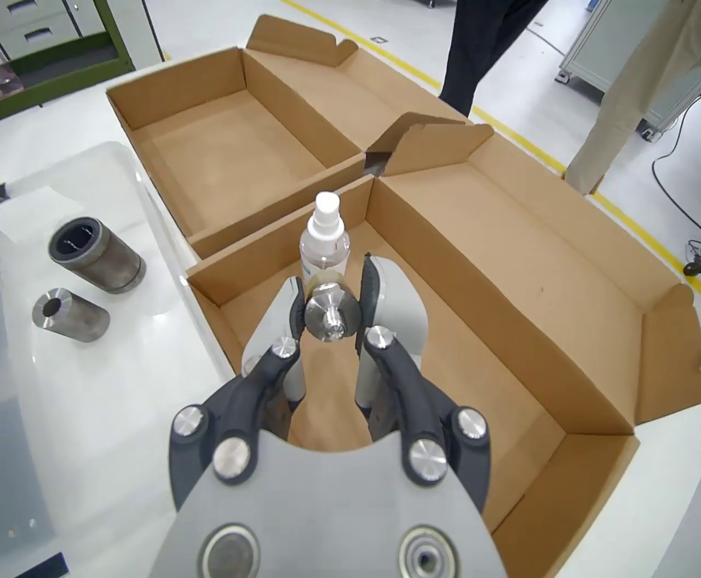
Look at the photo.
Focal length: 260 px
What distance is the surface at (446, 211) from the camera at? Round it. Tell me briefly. The surface at (446, 211) is at a depth of 11 in.
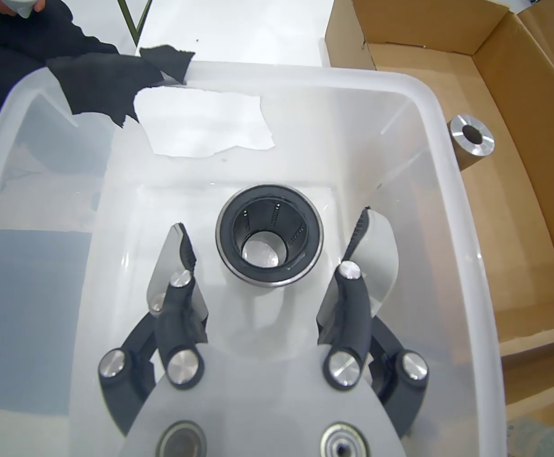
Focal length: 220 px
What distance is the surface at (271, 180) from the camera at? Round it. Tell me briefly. The surface at (271, 180) is at a depth of 7 in.
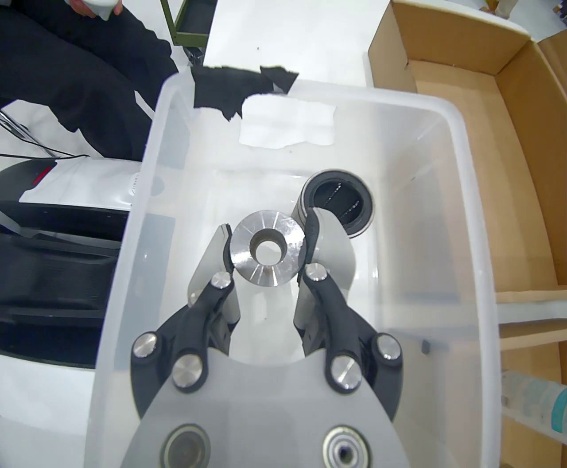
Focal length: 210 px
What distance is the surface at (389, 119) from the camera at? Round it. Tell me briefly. The surface at (389, 119) is at a depth of 6 in.
